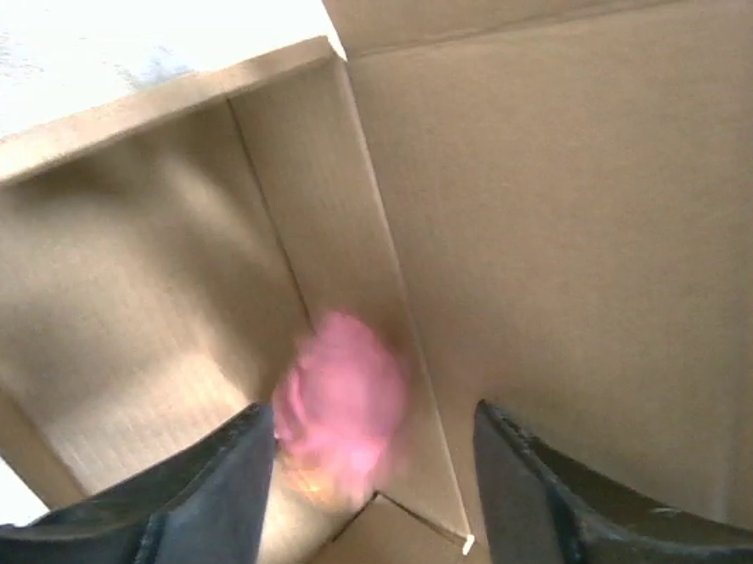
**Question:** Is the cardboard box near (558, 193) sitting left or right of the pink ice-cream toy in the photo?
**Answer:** right

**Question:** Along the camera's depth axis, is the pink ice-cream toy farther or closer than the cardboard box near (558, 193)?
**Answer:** farther

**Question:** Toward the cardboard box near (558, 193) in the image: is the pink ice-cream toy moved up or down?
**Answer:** up

